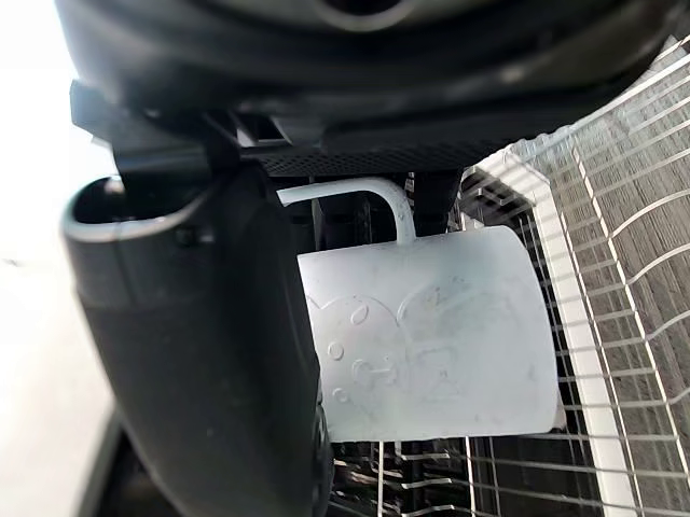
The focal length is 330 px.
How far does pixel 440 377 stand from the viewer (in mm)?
94

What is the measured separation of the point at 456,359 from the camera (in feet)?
0.309

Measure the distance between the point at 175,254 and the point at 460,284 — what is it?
76 mm

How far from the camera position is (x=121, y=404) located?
5.0cm

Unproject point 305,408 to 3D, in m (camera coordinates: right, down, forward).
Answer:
(-0.010, 0.030, 0.069)

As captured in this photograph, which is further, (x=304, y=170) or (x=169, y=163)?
(x=304, y=170)

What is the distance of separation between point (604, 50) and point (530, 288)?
62 mm

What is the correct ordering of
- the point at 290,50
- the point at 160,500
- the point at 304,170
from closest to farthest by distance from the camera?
the point at 290,50, the point at 304,170, the point at 160,500

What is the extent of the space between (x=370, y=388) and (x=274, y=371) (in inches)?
1.74

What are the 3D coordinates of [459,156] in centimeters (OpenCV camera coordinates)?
(2.6, -2.6, 7.9)

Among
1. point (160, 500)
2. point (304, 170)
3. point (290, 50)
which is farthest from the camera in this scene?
point (160, 500)

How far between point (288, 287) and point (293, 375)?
1.7 cm

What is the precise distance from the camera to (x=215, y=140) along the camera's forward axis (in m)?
0.051

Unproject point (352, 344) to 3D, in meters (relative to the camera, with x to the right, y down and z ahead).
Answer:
(0.000, 0.024, 0.097)

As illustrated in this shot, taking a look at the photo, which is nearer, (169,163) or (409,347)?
(169,163)

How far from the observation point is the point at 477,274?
0.096 metres

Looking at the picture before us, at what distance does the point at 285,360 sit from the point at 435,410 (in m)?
0.056

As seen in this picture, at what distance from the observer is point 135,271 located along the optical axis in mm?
44

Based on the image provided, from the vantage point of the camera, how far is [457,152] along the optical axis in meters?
0.076

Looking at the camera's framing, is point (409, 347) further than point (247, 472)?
Yes

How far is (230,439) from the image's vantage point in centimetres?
5.6

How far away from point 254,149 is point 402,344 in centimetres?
6.5

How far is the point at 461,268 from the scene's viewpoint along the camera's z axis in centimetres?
9.7
